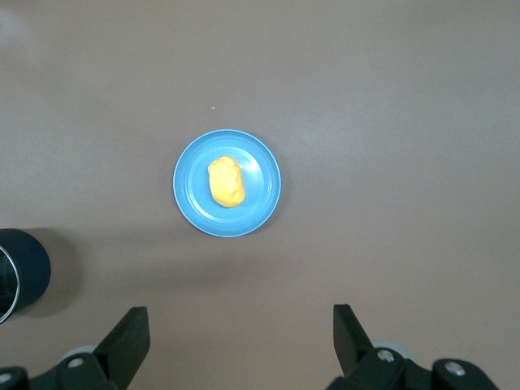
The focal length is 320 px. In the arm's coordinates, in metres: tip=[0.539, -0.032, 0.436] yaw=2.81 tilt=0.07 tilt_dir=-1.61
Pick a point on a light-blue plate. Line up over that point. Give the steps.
Light-blue plate: at (219, 221)
Spot straight below the gripper: (258, 216)
Gap right in the image ≈ -0.073 m
Gap up in the image ≈ -0.008 m
Image right, in the arm's axes = (cos(yaw), sin(yaw)) = (cos(2.81), sin(2.81)) = (-0.946, 0.326)
Image up, in the arm's axes = (-sin(yaw), cos(yaw)) = (-0.326, -0.946)
Move = gap right × image right + gap up × image up = -0.073 × (-0.946, 0.326) + (-0.008) × (-0.326, -0.946) = (0.072, -0.016) m
Goal = tip + move = (0.539, -0.032) + (0.072, -0.016) = (0.611, -0.048) m
Length of the move = √(0.072² + (-0.016)²) = 0.074 m
Lined up before the move (within 0.02 m)? 0.074 ≥ 0.02, so no
